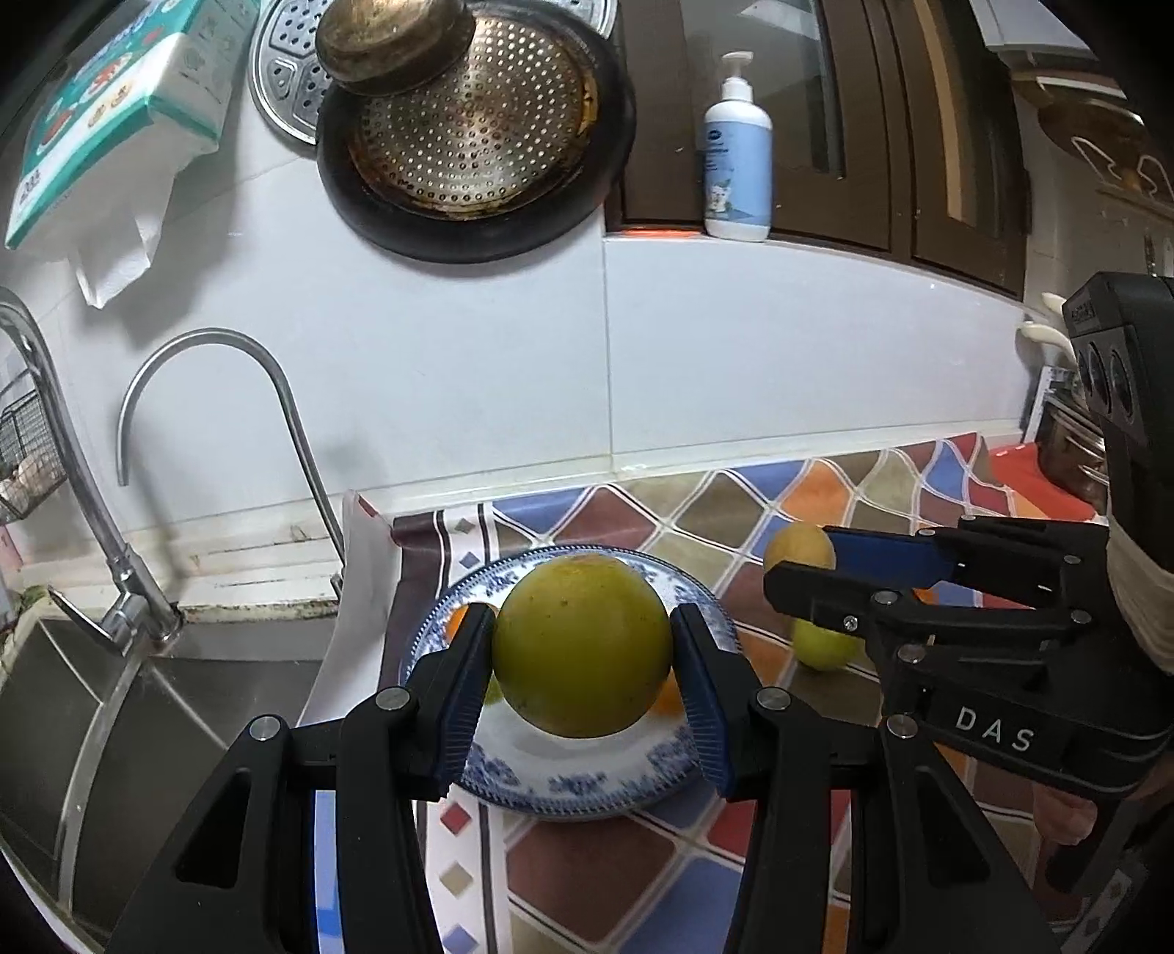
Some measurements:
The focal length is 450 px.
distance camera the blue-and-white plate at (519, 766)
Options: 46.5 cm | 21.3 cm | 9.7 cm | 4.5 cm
21.3 cm
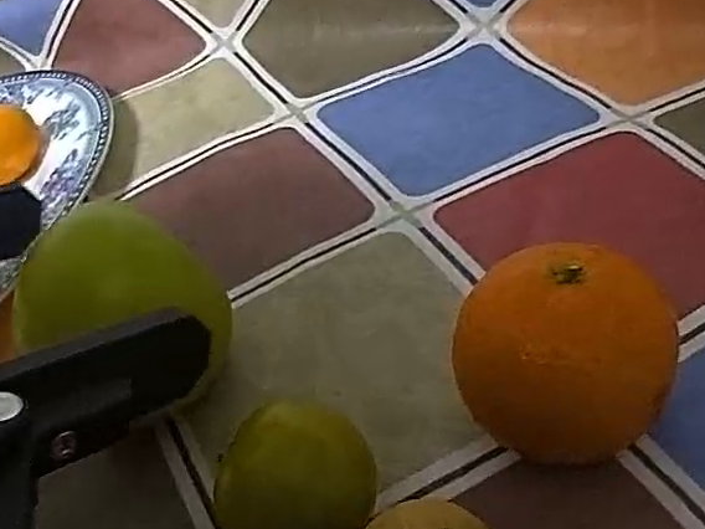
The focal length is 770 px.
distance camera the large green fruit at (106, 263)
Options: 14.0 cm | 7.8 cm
14.0 cm
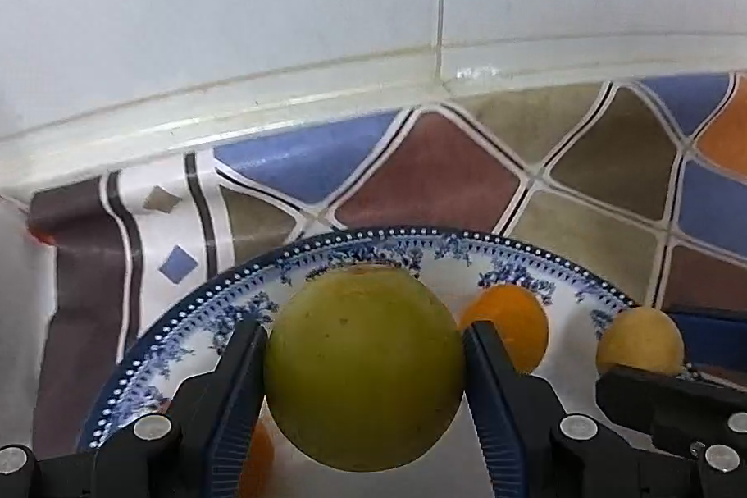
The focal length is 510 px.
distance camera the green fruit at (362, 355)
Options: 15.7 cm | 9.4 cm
9.4 cm
